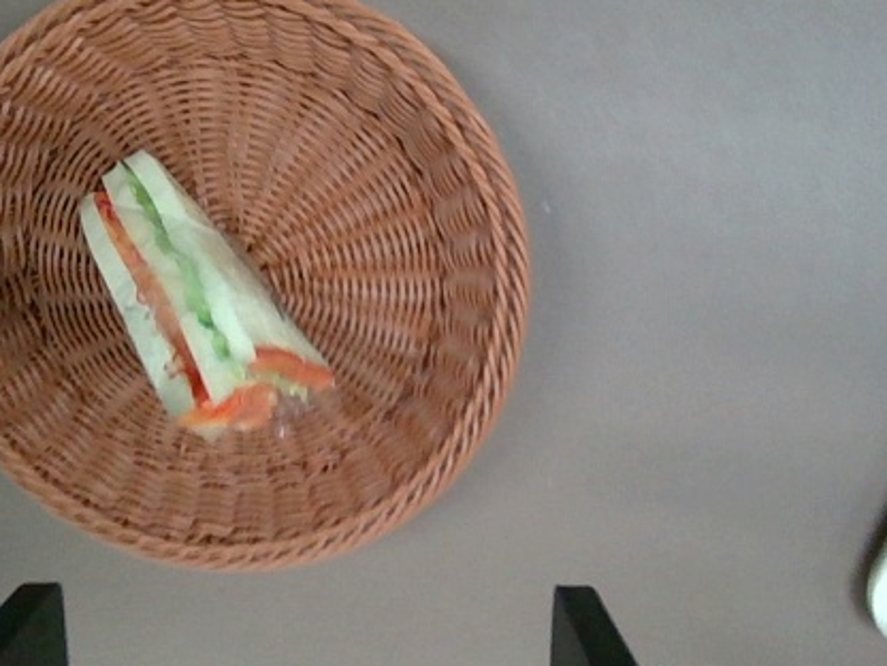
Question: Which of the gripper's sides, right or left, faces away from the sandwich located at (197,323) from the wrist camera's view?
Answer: Right.

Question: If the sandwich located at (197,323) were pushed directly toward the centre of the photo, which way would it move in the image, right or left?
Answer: Right.

